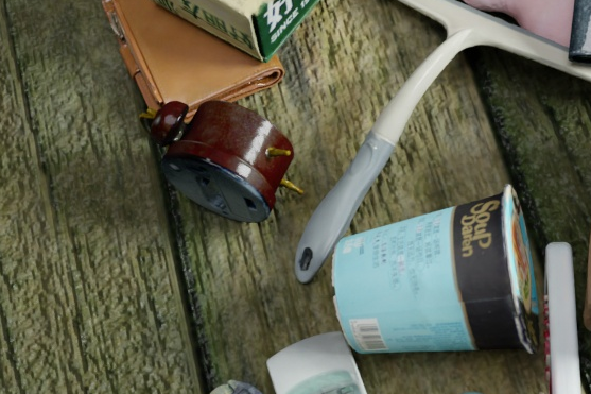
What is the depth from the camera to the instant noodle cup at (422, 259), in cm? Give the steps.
Edges: (330, 269), (536, 269)
Real size parallel to the image plane ≈ 13.4 cm
Apparent size = 536 − 330 = 206 px
Focal length ≈ 970 px
Depth = focal length × real size / apparent size = 970 × 13.4 / 206 = 63.1 cm
